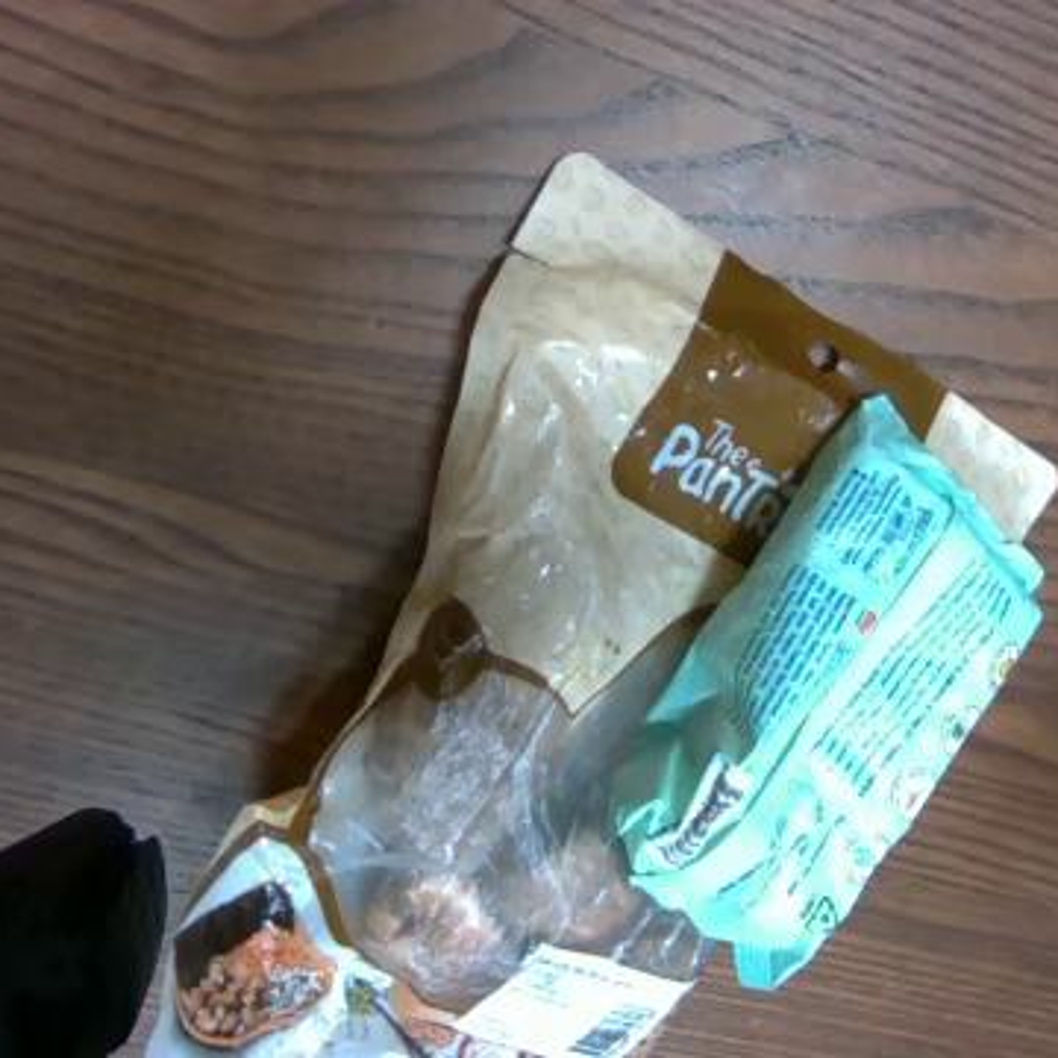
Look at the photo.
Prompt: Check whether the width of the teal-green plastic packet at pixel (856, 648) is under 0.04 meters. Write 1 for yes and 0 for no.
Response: 0

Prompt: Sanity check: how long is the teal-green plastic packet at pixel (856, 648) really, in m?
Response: 0.116

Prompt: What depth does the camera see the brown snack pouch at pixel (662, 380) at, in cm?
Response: 21.4

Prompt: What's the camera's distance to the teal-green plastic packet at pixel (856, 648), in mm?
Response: 214

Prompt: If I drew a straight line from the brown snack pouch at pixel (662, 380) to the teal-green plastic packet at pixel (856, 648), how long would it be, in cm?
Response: 7.4

